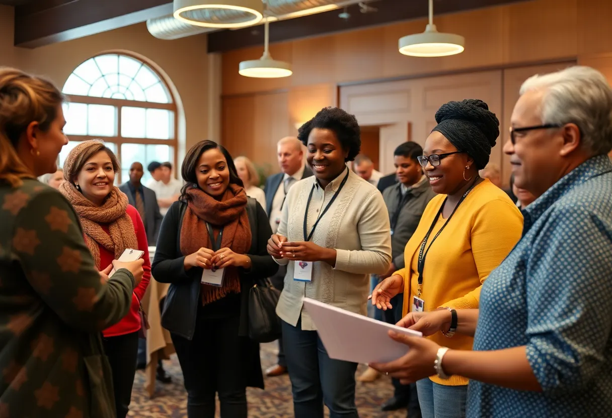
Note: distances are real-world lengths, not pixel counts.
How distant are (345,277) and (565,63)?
21.3 ft

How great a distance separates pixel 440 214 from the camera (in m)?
2.13

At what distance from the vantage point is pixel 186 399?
165 inches

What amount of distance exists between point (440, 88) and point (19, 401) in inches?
321

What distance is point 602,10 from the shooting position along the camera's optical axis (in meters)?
7.41

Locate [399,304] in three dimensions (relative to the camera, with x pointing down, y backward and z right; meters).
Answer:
(0.66, -4.04, 0.64)

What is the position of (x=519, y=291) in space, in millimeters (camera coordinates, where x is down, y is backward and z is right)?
(174, -1232, 448)

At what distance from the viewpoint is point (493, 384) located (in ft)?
4.05

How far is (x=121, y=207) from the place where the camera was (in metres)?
2.73

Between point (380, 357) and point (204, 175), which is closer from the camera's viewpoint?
point (380, 357)

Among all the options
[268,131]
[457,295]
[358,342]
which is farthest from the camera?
[268,131]

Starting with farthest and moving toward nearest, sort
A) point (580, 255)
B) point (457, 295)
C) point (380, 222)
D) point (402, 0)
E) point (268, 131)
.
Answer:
point (268, 131), point (402, 0), point (380, 222), point (457, 295), point (580, 255)

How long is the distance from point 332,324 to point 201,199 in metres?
1.56

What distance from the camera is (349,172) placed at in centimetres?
278

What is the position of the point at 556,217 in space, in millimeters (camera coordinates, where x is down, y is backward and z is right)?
(17, -1169, 498)

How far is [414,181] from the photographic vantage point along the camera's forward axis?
4.43 meters

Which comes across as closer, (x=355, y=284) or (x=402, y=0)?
(x=355, y=284)

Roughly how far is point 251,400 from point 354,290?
73.7 inches

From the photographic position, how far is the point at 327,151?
266 cm

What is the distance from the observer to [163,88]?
11500 millimetres

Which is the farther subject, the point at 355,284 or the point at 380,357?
the point at 355,284

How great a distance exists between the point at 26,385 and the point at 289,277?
147cm

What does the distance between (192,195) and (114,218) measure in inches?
14.7
